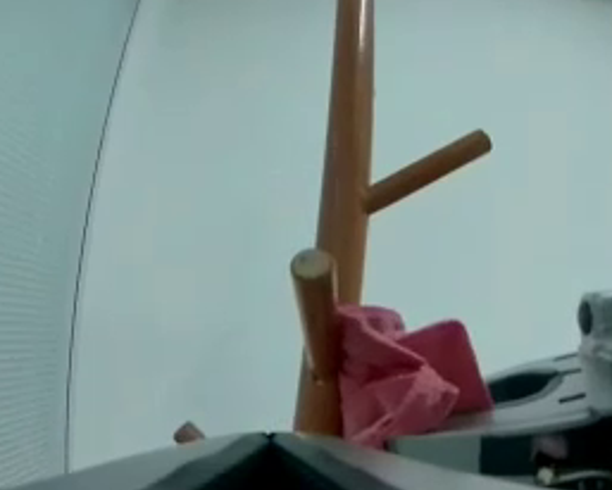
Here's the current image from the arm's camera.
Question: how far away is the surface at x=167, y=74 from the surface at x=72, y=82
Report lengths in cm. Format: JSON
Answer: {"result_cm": 50.8}

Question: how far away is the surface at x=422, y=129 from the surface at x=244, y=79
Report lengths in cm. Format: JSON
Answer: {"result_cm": 61.9}

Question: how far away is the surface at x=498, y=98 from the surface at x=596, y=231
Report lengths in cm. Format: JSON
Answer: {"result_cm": 54.6}

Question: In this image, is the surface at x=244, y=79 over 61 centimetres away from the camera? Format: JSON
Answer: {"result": true}

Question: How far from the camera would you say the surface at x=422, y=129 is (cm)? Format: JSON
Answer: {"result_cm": 111.5}

